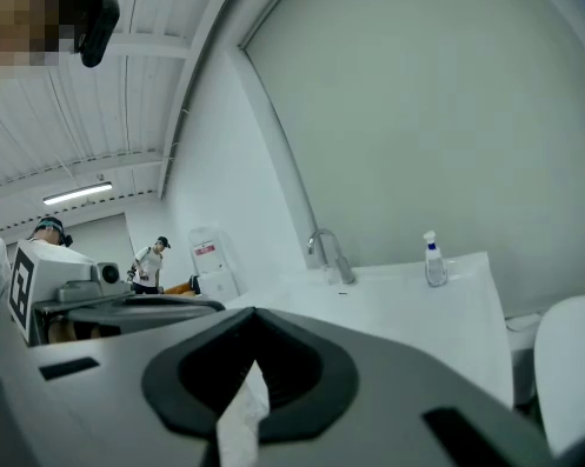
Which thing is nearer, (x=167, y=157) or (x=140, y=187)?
(x=167, y=157)

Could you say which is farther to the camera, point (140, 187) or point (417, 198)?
point (140, 187)

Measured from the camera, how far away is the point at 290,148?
1009 millimetres

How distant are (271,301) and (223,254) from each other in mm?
1087

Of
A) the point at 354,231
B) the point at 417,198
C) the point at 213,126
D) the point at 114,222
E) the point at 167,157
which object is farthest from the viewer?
the point at 114,222

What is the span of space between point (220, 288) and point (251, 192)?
0.984 metres

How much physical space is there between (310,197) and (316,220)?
0.141 m

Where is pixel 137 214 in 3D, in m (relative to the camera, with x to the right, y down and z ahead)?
(-3.565, -0.400, 3.140)

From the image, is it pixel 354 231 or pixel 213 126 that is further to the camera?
pixel 213 126

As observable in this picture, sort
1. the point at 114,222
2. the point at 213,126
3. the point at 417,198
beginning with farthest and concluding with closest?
1. the point at 114,222
2. the point at 213,126
3. the point at 417,198

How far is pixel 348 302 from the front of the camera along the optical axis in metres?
0.599

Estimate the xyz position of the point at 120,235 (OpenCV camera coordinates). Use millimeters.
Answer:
(-3860, 113, 2905)

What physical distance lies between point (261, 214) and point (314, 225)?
0.343 metres

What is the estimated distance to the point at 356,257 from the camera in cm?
92.5

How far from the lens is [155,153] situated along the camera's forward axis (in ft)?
6.955

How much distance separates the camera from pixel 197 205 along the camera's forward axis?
1.928m

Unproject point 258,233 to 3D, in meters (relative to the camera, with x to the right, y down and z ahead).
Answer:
(-0.235, 0.001, 1.205)

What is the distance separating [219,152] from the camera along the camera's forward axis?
126.8 cm

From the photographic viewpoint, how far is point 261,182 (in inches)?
40.63

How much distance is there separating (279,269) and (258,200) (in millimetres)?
475

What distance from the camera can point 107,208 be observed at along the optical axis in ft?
8.751

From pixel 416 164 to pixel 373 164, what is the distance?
0.178 metres

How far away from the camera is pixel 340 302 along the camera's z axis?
61.5 centimetres
